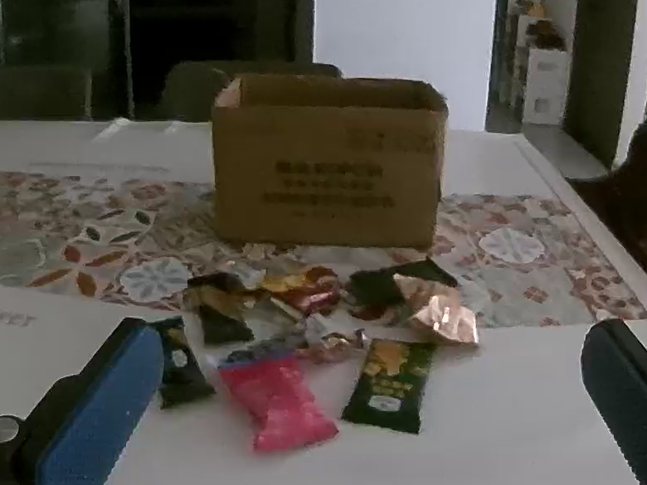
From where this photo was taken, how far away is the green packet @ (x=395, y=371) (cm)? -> 34.5 centimetres
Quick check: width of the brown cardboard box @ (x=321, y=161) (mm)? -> 225 millimetres
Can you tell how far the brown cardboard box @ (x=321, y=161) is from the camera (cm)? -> 49.2 centimetres
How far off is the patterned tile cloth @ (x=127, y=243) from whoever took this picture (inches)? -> 20.0 inches
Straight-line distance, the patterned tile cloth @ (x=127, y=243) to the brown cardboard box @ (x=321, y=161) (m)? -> 0.235 metres
